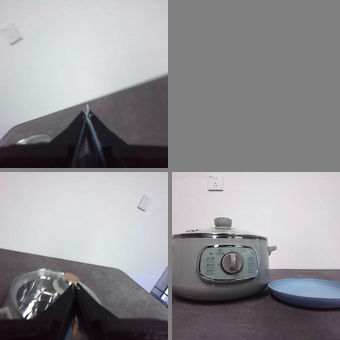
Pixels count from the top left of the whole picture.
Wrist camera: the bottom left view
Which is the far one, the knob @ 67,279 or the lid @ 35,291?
lid
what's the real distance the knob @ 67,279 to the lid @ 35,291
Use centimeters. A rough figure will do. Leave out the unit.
12
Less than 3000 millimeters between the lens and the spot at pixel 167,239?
Yep
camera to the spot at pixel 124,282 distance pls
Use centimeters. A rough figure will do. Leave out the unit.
108
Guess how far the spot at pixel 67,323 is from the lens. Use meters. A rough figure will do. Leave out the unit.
0.09
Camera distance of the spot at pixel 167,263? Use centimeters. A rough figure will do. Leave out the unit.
169
